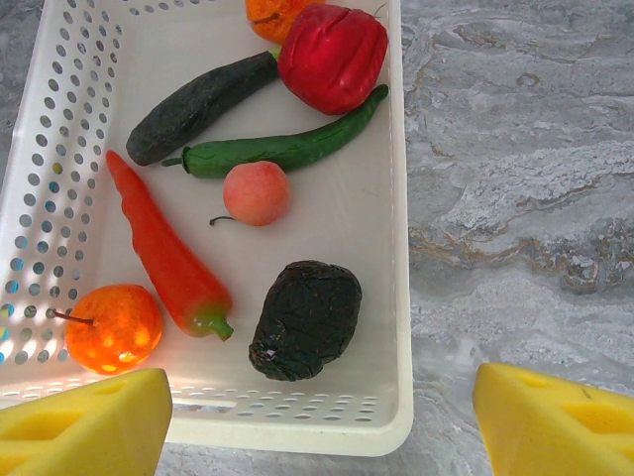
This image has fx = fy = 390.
Would a person carrying the small orange fruit @ (117,327) over to the peach-coloured fruit @ (256,192) have to move it toward the right or the left side of the photo?
Answer: right
Look at the red pepper @ (332,57): is the small orange fruit @ (117,327) to its left or its right in the photo?
Answer: left
Hey, how would you shift the red pepper @ (332,57) so it ends up where the dark green cucumber @ (198,107) is? Use the camera's left/right, up/down and forward/back.
Answer: 100 millimeters to the left, 11 millimeters down, 58 millimeters forward
